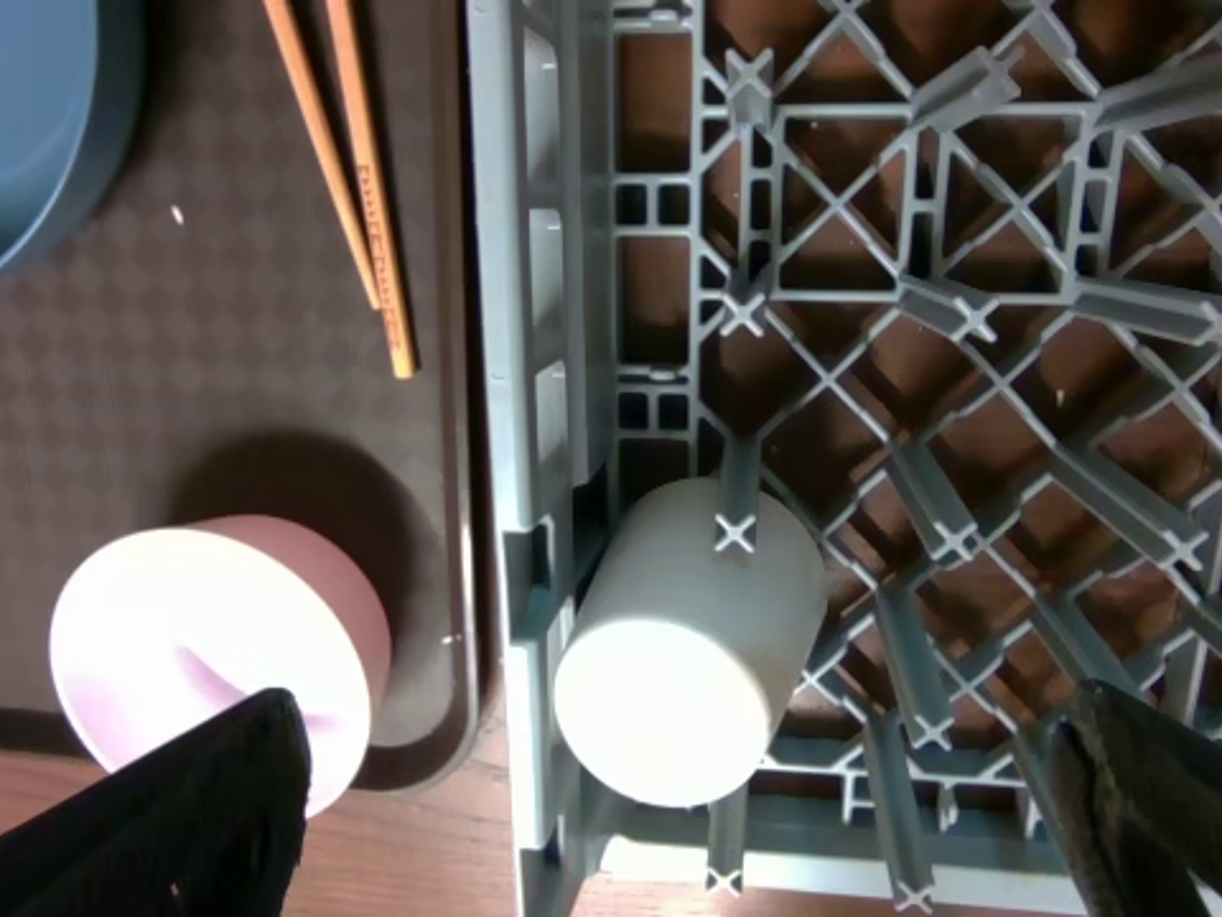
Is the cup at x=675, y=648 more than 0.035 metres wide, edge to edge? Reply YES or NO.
YES
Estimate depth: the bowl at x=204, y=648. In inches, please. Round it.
13 inches
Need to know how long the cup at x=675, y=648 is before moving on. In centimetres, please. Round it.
9 centimetres
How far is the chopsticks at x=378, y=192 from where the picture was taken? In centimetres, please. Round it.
28 centimetres
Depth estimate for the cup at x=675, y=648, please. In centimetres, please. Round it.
21 centimetres
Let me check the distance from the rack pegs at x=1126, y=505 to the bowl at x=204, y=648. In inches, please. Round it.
13 inches
